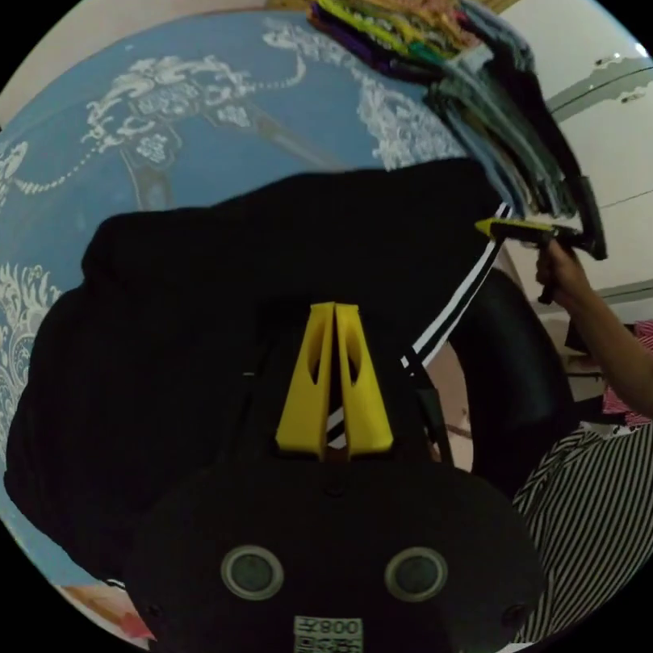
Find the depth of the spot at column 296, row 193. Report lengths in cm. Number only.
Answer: 25.8
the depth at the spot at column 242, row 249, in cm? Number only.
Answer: 23.2
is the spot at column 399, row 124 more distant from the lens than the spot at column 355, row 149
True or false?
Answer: true
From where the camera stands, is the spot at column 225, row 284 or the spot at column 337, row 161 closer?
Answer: spot at column 225, row 284
